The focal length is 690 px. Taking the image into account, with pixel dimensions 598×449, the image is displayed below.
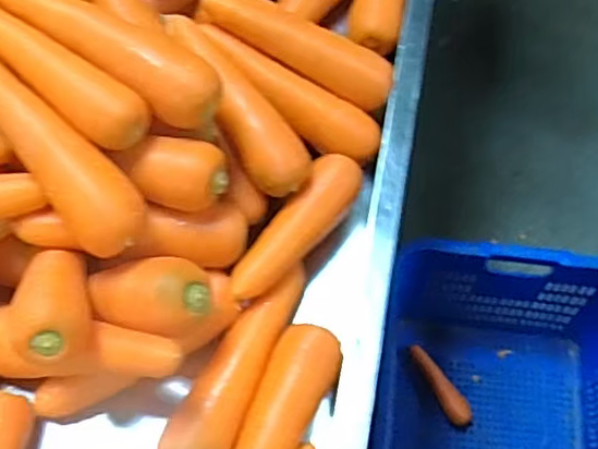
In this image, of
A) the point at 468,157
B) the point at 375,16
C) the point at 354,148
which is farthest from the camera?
the point at 468,157

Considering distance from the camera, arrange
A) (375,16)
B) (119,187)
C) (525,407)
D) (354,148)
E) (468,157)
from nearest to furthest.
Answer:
(119,187) < (354,148) < (375,16) < (525,407) < (468,157)

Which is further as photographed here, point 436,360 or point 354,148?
point 436,360

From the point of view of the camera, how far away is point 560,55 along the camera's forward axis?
149.2cm

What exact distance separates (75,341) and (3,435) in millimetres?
117

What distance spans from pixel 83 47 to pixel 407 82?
25.8cm

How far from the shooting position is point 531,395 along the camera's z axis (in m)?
1.214

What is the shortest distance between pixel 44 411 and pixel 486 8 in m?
1.433

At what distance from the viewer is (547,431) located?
3.891 feet

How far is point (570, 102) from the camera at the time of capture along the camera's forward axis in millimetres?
1453

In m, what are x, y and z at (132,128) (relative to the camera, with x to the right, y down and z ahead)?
(-0.106, -0.061, 0.434)

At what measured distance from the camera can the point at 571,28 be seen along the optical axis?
1.469 m

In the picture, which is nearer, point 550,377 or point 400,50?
point 400,50

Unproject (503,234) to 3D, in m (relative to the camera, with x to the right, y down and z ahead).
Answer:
(0.401, 0.020, 1.344)

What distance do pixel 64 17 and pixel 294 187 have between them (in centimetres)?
19.6

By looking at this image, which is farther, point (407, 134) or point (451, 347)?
point (451, 347)

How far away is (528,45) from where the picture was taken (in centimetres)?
152.2

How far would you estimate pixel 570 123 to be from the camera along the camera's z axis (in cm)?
138.5

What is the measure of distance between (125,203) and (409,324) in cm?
86.3

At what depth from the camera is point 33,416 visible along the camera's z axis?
0.484 metres

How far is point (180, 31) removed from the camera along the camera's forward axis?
20.34 inches

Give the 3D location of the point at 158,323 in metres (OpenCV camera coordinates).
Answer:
(-0.085, 0.059, 0.414)

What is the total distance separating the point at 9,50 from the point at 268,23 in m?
0.189
